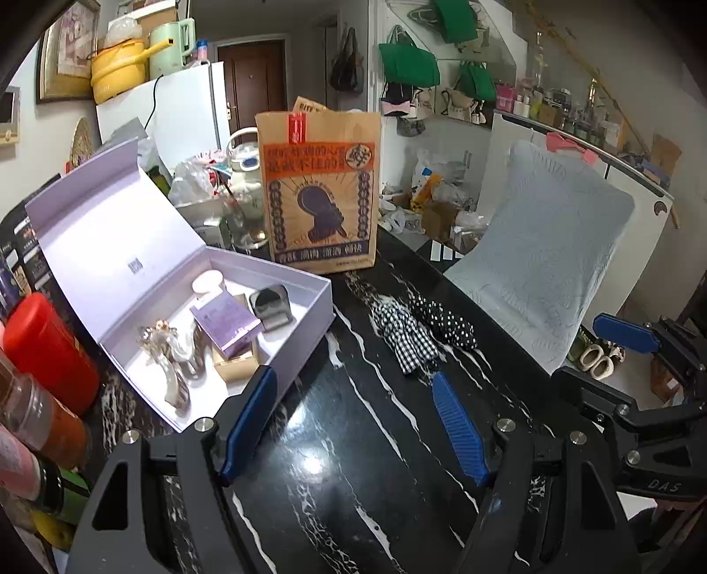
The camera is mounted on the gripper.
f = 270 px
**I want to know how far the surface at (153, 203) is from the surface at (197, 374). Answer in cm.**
27.7 cm

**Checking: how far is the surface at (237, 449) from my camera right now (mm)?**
68 mm

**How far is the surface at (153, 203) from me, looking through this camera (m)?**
0.323 m

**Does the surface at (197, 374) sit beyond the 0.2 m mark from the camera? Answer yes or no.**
Yes

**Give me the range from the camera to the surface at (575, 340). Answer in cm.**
113.5 cm

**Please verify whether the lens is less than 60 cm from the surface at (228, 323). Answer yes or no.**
Yes

